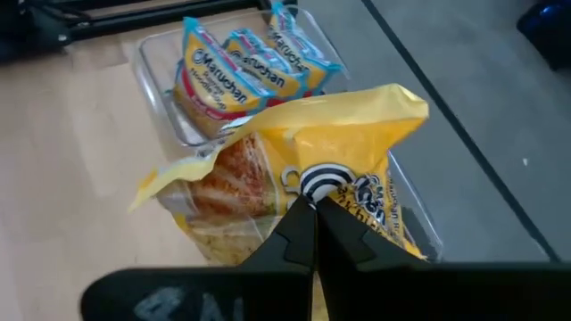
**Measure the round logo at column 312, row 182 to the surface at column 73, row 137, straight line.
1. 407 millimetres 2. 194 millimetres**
1. 407 millimetres

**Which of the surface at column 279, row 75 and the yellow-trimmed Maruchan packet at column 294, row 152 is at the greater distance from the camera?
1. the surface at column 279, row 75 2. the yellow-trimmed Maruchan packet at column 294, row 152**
1. the surface at column 279, row 75

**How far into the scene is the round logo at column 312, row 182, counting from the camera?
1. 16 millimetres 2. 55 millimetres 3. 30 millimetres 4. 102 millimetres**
4. 102 millimetres

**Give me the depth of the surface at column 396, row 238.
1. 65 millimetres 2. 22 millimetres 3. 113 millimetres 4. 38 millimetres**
3. 113 millimetres

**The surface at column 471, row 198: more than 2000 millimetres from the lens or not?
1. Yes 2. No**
2. No

